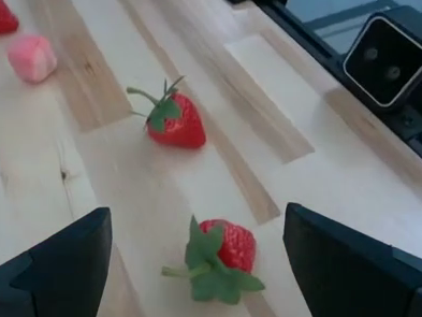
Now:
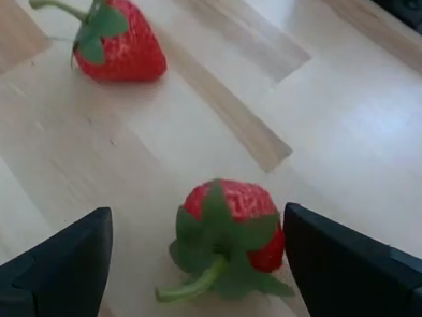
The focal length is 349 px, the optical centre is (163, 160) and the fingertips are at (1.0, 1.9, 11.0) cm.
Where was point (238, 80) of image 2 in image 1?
[256, 158]
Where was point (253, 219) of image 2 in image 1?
[232, 245]
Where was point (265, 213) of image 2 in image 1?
[240, 243]
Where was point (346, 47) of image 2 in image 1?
[344, 148]
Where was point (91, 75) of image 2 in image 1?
[155, 139]
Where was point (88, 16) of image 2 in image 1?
[160, 102]
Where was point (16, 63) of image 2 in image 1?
[110, 122]
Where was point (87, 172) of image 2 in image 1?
[139, 201]
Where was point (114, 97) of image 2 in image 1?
[167, 155]
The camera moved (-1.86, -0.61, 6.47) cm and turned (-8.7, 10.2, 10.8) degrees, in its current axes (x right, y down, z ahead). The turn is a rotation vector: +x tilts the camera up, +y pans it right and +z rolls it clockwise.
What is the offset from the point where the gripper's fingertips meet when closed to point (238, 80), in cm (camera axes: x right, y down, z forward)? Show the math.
Same point in image 1: (256, 158)
Lens distortion: small
Corrected for the turn = (256, 158) rotated by (8.7, -10.2, -10.8) degrees = (186, 94)
Disparity in x = 186 - 238 = -52 px
Pixels from centre = 186 - 163 = 23 px
Depth = (focal length * move right - pixels from centre * move ahead) / disparity = (349 * (-1.86) - 23 * 6.47) / (-52) = (-649.14 - 148.81) / (-52) = -797.95 / (-52) = 15.3 cm
Right of the camera = (x - centre x) * depth / focal length = (238 - 163) * 15.3 / 349 = 3.3 cm
Down from the camera = (y - centre y) * depth / focal length = (80 - 160) * 15.3 / 349 = -3.5 cm
Offset = (right, down, depth) - fingertips = (3.3, -3.5, 15.3) - (1.0, 1.9, 11.0) = (2.3, -5.4, 4.3) cm
Is that point where the fingertips would close? no
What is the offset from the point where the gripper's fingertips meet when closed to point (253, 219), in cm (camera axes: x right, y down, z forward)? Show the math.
Same point in image 1: (232, 245)
Lens distortion: small
Corrected for the turn = (232, 245) rotated by (8.7, -10.2, -10.8) degrees = (178, 181)
Disparity in x = 178 - 253 = -75 px
Pixels from centre = 178 - 163 = 15 px
Depth = (focal length * move right - pixels from centre * move ahead) / disparity = (349 * (-1.86) - 15 * 6.47) / (-75) = (-649.14 - 97.05) / (-75) = -746.19 / (-75) = 9.9 cm
Right of the camera = (x - centre x) * depth / focal length = (253 - 163) * 9.9 / 349 = 2.6 cm
Down from the camera = (y - centre y) * depth / focal length = (219 - 160) * 9.9 / 349 = 1.7 cm
Offset = (right, down, depth) - fingertips = (2.6, 1.7, 9.9) - (1.0, 1.9, 11.0) = (1.6, -0.2, -1.1) cm
Is that point where the fingertips would close? yes
